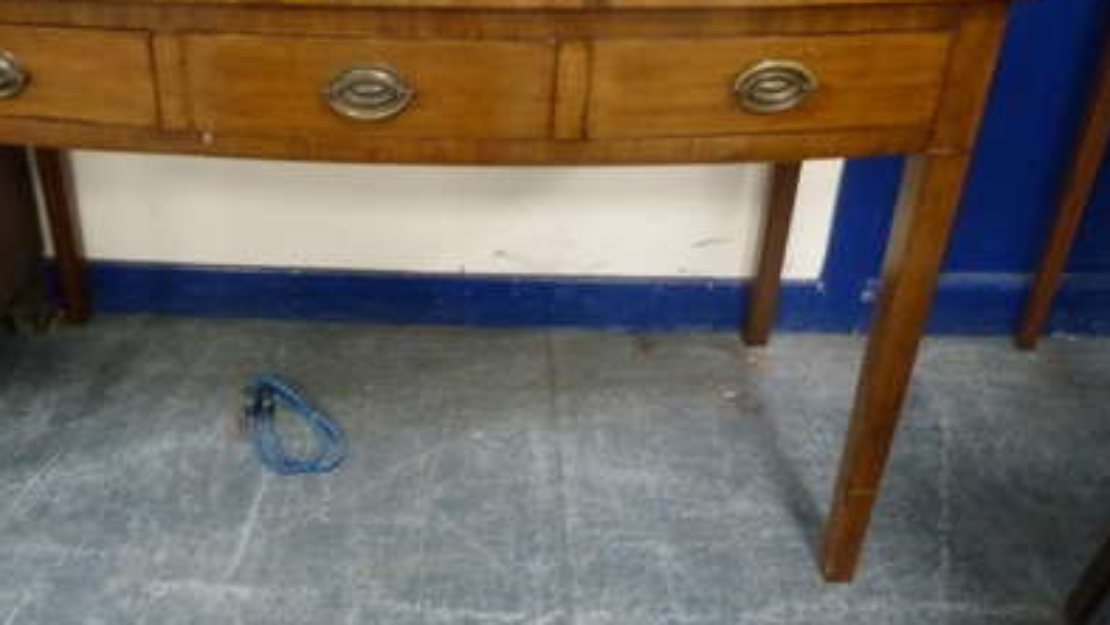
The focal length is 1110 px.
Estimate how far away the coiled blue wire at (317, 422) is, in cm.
194.6
